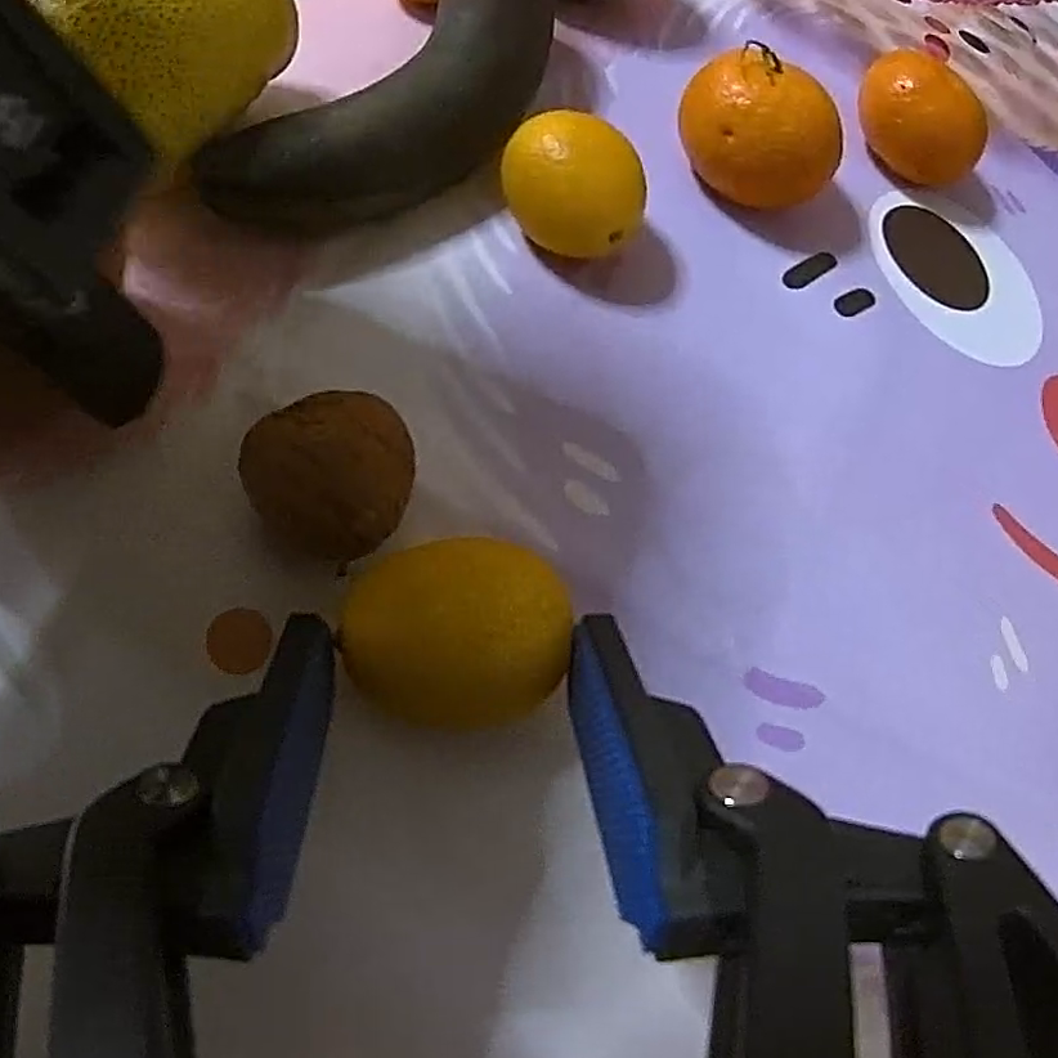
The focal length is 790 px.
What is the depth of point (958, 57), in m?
0.265
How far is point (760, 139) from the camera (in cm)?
17.1
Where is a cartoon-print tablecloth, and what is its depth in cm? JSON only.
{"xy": [770, 445], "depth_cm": 16.1}
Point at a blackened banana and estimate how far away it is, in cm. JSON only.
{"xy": [433, 58], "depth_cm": 17.5}
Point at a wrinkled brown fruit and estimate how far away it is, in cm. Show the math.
Pixel: (327, 473)
Edge pixels: (258, 515), (412, 438)
Size in pixels = √((412 − 258)² + (515 − 438)²) = 172 px
Actual size ≈ 3.0 cm
Depth = focal length × actual size ÷ size in pixels = 790 × 3.0 ÷ 172 = 13.8 cm
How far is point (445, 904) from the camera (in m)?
0.114
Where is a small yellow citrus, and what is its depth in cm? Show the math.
Pixel: (457, 633)
Edge pixels: (446, 539), (467, 729)
Size in pixels = √((467 − 446)² + (729 − 539)²) = 191 px
Actual size ≈ 2.9 cm
Depth = focal length × actual size ÷ size in pixels = 790 × 2.9 ÷ 191 = 12.0 cm
